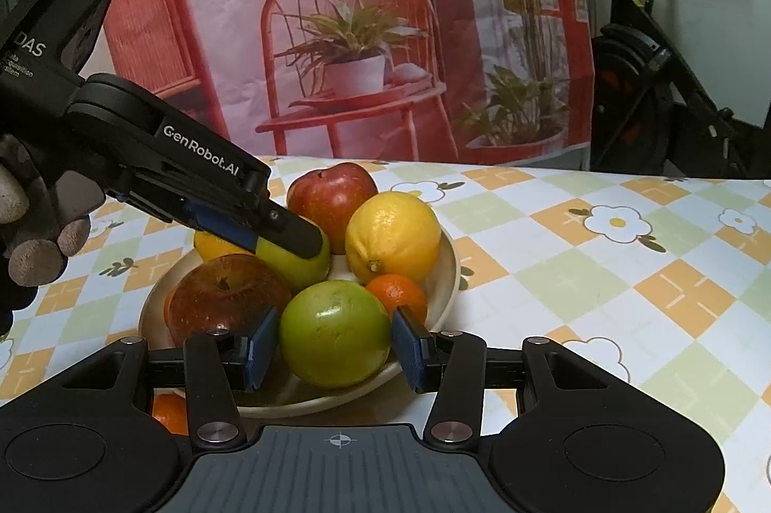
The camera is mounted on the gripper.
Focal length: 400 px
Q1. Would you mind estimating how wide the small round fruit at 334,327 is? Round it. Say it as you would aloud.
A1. Four centimetres

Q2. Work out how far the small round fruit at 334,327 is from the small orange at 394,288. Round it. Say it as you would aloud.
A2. Six centimetres

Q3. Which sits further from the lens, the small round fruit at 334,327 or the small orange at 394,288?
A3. The small orange

